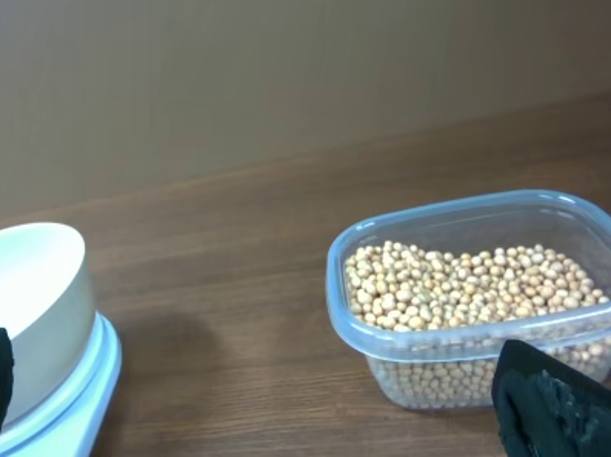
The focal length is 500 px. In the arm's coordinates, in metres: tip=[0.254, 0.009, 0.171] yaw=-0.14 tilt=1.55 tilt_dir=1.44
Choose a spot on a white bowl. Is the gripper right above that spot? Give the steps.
White bowl: at (8, 280)
Where the gripper would land: below the picture
Error right in the picture ≈ -0.233 m
Error up in the picture ≈ 0.246 m
Picture right, in the arm's axes = (cos(yaw), sin(yaw)) = (cos(-0.14), sin(-0.14)) = (0.990, -0.140)
Picture up, in the arm's axes = (-sin(yaw), cos(yaw)) = (0.140, 0.990)
Move = error right · picture right + error up · picture up = -0.233 · (0.990, -0.140) + 0.246 · (0.140, 0.990) = (-0.196, 0.276) m
New position = tip + move = (0.254, 0.009) + (-0.196, 0.276) = (0.058, 0.285) m
Distance to move = √((-0.196)² + 0.276²) = 0.339 m
Lined up (within 0.02 m)? 0.339 ≥ 0.02, so no
